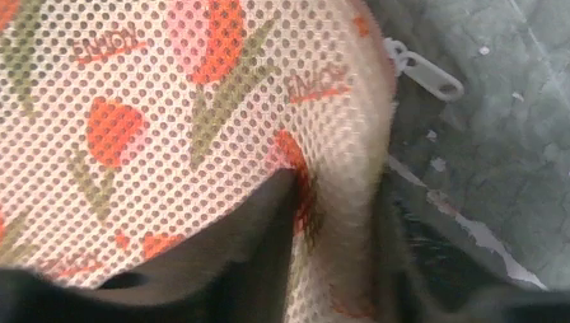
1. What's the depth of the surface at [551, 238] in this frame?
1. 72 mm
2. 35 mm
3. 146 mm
3
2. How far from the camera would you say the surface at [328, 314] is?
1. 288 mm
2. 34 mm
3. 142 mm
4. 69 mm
3
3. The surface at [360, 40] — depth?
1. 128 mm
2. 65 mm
1
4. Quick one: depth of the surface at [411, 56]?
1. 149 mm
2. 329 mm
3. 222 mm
1
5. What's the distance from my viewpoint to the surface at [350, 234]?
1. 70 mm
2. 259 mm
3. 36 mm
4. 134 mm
4
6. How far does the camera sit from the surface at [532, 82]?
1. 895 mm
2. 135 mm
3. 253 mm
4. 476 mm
2
